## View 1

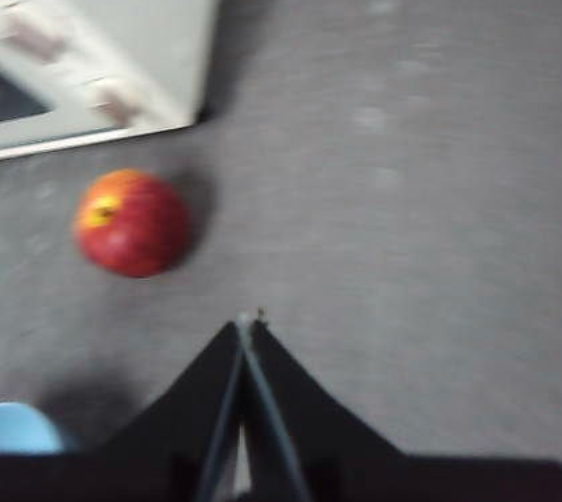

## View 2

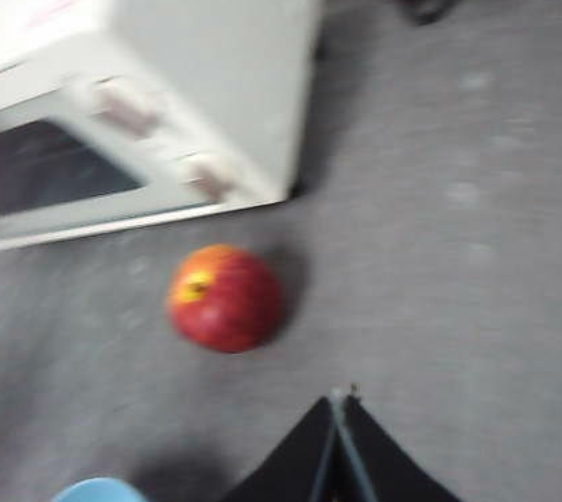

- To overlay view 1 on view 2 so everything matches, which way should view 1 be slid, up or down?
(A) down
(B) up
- A
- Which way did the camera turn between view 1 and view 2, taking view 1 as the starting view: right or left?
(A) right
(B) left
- B
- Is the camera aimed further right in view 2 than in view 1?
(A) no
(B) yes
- A
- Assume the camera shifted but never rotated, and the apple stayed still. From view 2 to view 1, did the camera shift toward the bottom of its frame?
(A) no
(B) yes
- B
